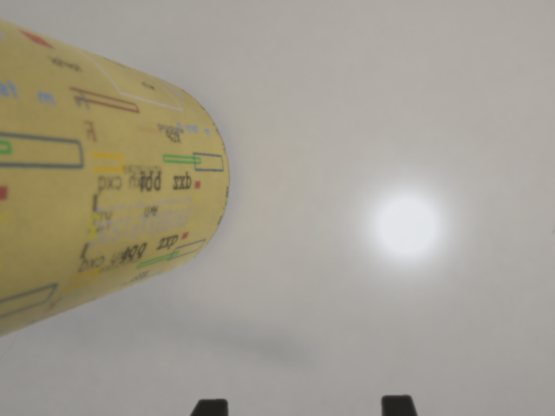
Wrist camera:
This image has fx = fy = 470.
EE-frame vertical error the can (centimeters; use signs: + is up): +6.4
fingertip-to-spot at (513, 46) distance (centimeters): 11.7
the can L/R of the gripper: left
